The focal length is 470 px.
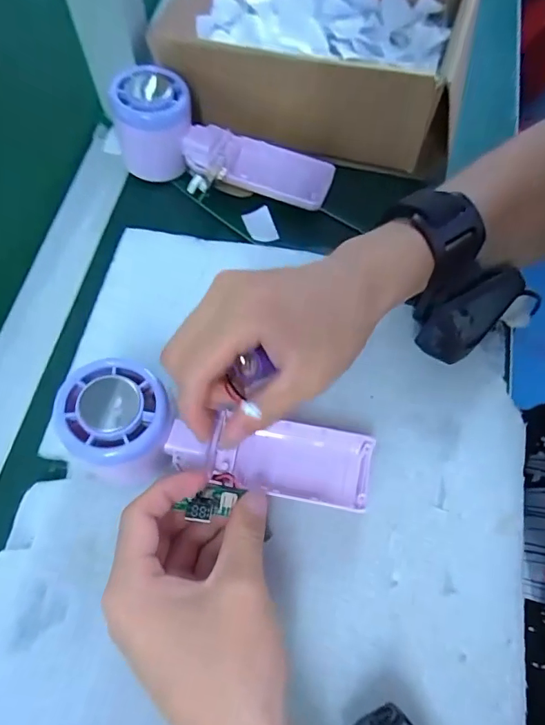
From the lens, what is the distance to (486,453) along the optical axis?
27.4 centimetres

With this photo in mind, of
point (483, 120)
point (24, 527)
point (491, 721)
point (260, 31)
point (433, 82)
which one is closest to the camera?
point (491, 721)

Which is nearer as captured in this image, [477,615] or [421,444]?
[477,615]

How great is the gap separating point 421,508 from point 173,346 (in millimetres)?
162

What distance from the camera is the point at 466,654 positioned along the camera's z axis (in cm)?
22.0

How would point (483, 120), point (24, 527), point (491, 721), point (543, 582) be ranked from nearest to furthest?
point (491, 721) → point (24, 527) → point (543, 582) → point (483, 120)

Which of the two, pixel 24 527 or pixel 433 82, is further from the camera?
pixel 433 82

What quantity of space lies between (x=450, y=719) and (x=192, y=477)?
16.9 centimetres

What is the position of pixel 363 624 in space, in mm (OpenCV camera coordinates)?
(47, 136, 230)

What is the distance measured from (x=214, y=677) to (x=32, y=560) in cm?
13.7

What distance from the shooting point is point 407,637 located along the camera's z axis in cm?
22.6

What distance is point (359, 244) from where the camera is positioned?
27.2 centimetres

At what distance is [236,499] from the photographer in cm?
22.8

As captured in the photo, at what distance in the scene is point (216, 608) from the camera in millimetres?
176

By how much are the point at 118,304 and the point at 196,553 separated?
0.596 feet

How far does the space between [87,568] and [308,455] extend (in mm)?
138

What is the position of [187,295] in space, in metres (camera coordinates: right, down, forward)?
(-0.059, -0.045, 0.332)

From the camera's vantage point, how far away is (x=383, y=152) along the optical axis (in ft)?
1.241

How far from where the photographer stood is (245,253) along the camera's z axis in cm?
34.2

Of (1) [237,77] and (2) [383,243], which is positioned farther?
(1) [237,77]

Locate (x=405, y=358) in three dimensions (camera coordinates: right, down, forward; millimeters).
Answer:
(84, -1, 306)

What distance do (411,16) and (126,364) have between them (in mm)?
413

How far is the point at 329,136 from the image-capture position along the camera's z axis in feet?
1.251
